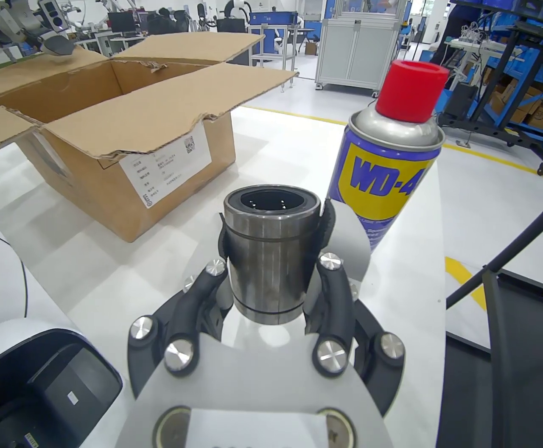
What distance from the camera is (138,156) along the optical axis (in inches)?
9.08

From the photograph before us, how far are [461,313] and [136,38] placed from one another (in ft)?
18.929

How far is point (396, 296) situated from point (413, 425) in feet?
0.358

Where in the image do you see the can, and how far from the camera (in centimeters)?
[383, 177], 13.3 centimeters

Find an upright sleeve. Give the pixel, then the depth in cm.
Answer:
(266, 272), 9.7 cm

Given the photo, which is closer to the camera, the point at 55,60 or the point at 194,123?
the point at 194,123

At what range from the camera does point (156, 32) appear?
3.575 m

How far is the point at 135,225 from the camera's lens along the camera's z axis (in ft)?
0.860

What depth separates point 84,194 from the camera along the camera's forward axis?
0.233 m

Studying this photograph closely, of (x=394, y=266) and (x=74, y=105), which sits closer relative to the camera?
(x=394, y=266)

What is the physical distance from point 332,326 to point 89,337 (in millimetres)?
253

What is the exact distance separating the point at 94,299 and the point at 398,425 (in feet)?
1.041

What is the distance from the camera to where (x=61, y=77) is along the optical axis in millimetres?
337

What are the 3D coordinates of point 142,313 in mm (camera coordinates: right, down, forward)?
(-129, 102, 211)

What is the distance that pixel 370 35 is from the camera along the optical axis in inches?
91.80

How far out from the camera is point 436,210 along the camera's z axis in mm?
294

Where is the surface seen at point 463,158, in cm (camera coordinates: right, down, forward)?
(171.4, -50.5, 159.9)

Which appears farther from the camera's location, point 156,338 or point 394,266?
point 394,266

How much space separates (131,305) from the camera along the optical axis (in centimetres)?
21.7
